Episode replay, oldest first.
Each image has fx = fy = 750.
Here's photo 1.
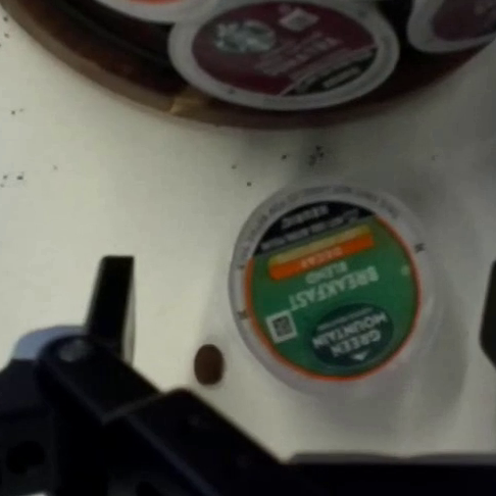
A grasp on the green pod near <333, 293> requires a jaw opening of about 4.4 cm.
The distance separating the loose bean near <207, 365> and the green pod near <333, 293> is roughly 4.9 cm.
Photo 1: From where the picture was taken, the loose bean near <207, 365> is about 20.3 cm away.
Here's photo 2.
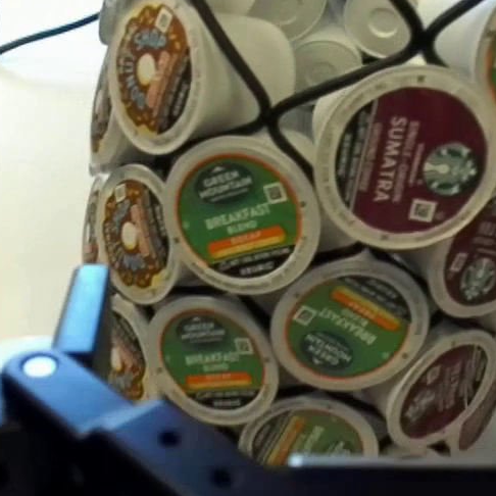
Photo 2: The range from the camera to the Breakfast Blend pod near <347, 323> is 23.1 cm.
